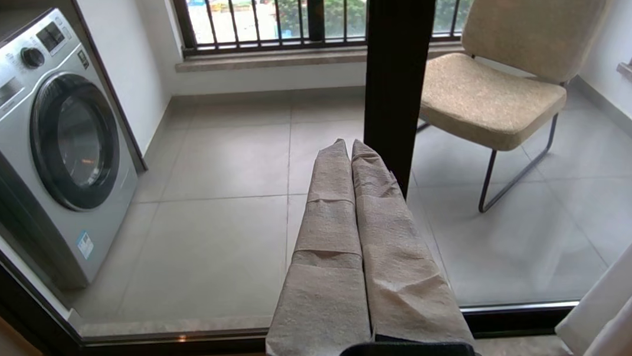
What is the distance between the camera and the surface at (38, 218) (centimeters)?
114.3 centimeters
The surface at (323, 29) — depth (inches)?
82.6 inches
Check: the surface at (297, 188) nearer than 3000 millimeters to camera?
yes
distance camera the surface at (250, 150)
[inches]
75.3 inches
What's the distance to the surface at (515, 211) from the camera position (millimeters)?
1541 millimeters
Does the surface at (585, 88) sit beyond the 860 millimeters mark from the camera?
yes
